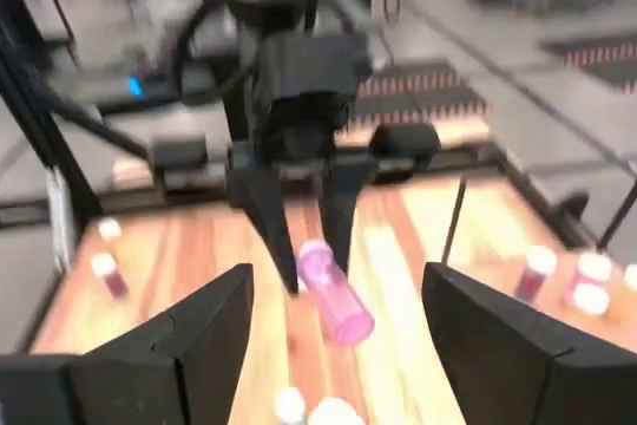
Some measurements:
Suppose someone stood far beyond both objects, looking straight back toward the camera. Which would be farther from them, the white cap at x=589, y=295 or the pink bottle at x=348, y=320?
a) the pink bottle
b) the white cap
a) the pink bottle
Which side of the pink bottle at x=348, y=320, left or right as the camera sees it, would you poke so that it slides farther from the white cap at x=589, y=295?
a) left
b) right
b) right
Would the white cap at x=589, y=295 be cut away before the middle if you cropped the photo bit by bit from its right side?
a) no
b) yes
b) yes
